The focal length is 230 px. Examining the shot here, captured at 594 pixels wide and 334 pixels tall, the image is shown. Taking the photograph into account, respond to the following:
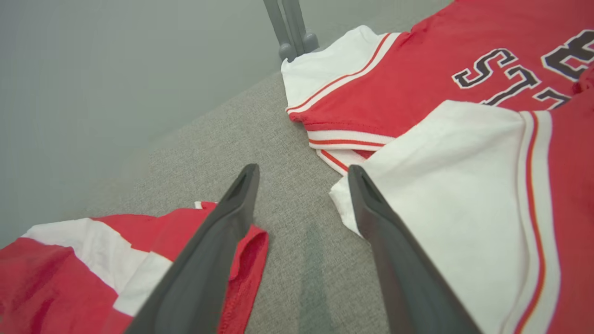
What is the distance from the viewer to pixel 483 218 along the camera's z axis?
13.2 cm

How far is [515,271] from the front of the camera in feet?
0.399

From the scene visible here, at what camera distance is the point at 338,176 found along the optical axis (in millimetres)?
183

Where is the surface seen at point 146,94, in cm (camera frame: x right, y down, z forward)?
(-34.6, -14.8, 51.6)

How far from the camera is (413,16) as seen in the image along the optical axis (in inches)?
11.50

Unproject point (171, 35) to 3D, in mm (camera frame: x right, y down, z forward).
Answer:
(-263, -258, 467)

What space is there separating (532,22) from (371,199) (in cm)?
29.9

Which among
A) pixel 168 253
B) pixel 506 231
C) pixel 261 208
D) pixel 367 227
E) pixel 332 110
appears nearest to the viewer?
pixel 367 227

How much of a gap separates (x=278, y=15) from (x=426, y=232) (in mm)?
580

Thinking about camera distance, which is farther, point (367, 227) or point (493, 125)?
point (493, 125)

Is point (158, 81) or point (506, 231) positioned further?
point (158, 81)

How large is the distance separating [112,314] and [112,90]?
1.677ft

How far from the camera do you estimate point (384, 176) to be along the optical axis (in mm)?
150

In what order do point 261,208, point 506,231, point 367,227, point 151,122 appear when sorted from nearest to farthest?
point 367,227 < point 506,231 < point 261,208 < point 151,122

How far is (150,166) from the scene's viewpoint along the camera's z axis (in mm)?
271

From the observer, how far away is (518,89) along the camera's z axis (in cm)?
17.9

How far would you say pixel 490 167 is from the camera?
141 mm

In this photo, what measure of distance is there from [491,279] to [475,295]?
0.013 meters

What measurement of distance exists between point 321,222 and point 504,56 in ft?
0.739

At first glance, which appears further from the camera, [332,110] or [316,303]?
[332,110]

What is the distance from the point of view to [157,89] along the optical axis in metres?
0.521

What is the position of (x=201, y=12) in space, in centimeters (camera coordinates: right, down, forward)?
(-19.9, -30.7, 46.8)

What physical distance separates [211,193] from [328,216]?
11.3cm
